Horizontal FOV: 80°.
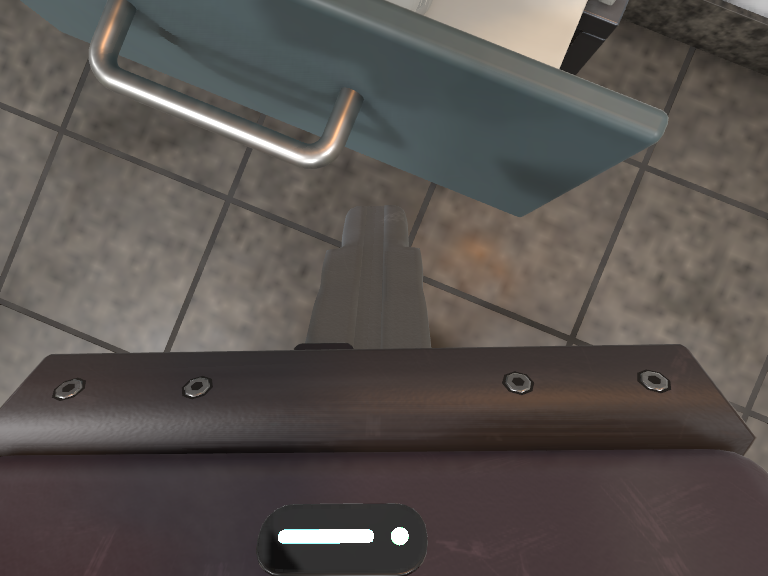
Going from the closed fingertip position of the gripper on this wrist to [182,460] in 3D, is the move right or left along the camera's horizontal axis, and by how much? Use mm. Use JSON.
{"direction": "left", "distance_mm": 25}

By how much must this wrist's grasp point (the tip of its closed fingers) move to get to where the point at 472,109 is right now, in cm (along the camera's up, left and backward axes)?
(5.1, -3.8, -2.1)

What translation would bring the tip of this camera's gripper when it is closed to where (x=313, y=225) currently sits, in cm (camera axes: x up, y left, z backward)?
(8.5, 11.6, -61.0)

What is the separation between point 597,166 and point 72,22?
12.81 inches

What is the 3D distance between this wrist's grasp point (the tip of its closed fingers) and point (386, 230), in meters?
0.022

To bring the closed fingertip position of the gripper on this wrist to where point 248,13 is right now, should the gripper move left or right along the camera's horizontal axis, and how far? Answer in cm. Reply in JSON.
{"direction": "left", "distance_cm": 5.1}

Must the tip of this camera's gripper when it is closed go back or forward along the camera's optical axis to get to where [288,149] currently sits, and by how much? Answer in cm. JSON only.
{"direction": "forward", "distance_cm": 5.2}

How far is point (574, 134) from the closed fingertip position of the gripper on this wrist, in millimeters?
82

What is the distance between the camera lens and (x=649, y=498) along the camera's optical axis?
5.5cm

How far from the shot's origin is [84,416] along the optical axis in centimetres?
6.9

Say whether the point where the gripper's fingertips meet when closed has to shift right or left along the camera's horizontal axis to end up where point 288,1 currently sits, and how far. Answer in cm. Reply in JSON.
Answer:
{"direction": "left", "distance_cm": 3.1}

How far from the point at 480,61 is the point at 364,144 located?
15.0 centimetres

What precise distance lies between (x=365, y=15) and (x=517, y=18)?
200 mm

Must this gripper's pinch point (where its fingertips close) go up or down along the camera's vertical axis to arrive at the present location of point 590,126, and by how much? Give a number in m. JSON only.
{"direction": "up", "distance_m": 0.036}

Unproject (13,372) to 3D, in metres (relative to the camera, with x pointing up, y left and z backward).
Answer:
(-0.144, 0.633, -0.785)

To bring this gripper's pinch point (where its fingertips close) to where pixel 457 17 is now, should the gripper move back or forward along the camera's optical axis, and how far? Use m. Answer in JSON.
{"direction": "forward", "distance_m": 0.145}

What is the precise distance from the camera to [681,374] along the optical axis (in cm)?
7.2

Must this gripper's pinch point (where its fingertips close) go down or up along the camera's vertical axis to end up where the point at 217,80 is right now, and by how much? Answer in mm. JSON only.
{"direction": "up", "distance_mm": 110}

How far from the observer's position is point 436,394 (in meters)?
0.070

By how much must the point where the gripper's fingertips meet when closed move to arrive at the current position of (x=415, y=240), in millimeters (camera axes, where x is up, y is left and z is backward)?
(59, -55, -606)
